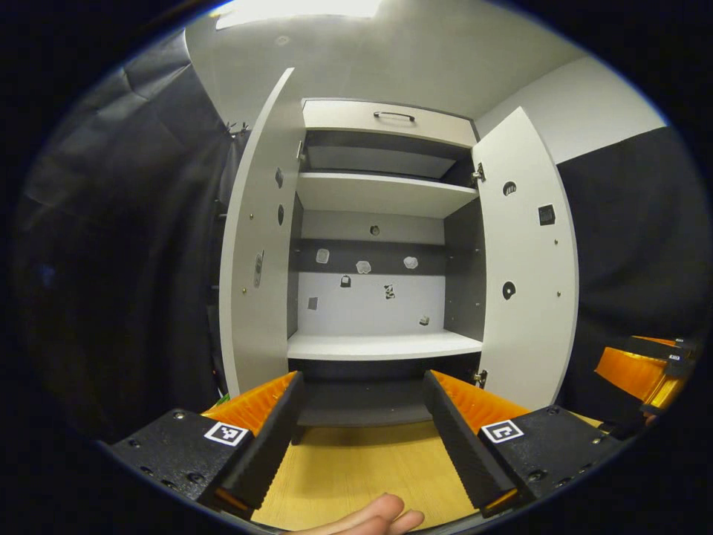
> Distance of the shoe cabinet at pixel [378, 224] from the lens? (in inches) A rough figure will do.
Depth: 8 in.
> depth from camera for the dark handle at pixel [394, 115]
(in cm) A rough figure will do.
Roughly 13 cm.
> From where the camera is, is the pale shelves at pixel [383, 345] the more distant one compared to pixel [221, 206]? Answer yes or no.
no
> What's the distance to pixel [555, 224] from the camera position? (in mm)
It's about 70 mm away.
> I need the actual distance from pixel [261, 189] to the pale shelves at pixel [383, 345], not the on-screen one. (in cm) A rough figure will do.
Close to 12 cm.
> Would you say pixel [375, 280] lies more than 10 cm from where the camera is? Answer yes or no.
yes
